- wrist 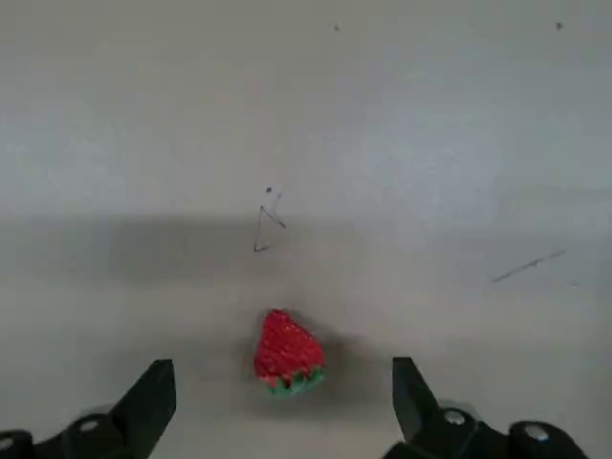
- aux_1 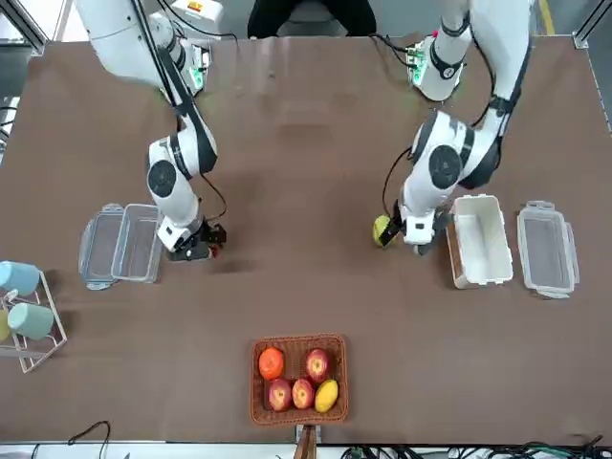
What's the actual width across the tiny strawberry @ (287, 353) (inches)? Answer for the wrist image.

About 1.3 in

